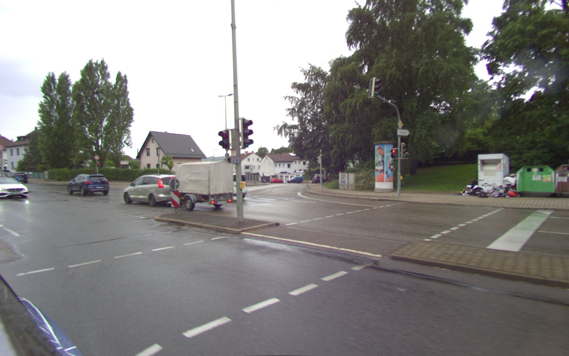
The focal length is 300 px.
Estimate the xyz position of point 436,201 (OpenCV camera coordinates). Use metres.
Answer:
(8.38, 1.29, 15.87)

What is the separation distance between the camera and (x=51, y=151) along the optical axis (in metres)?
43.3

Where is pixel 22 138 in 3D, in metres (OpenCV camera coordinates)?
(-57.64, -8.25, 66.14)

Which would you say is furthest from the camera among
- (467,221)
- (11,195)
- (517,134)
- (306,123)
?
(306,123)

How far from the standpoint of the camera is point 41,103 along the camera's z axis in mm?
43224

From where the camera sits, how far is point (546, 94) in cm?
1586

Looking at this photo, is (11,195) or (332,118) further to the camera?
(332,118)

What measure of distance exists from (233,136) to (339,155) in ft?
67.3

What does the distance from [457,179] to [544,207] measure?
1313cm

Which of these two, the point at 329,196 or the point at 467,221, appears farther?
the point at 329,196

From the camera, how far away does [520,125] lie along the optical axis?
18.2 meters

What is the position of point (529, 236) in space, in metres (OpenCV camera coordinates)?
(5.81, 1.36, 6.90)

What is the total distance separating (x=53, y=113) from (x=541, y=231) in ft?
183

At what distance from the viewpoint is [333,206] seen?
1500 centimetres

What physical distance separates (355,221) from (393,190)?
1183 cm

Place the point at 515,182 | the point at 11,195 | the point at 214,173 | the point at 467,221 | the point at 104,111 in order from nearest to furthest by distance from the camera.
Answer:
the point at 467,221 < the point at 214,173 < the point at 515,182 < the point at 11,195 < the point at 104,111

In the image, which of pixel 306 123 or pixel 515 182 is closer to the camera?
pixel 515 182

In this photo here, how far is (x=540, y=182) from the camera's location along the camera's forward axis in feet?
47.4

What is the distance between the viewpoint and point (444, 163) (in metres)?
36.5

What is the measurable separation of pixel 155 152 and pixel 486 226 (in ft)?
181

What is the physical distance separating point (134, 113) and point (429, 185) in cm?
3990

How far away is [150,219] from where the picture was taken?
427 inches

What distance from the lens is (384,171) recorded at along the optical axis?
20113 mm
